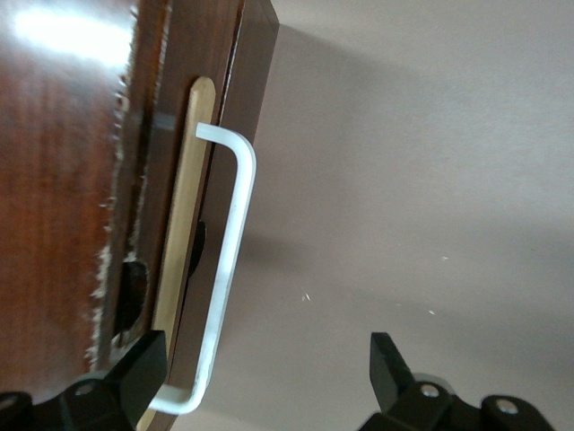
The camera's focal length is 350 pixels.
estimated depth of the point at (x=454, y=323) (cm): 33.2
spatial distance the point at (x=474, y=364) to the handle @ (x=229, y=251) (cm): 29.5
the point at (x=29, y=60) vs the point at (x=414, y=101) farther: point at (x=414, y=101)
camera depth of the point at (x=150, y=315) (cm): 17.3
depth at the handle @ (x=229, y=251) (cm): 17.5
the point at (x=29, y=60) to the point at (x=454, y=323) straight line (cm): 36.1
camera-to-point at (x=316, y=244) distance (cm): 33.2
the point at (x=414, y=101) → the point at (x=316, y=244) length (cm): 15.4
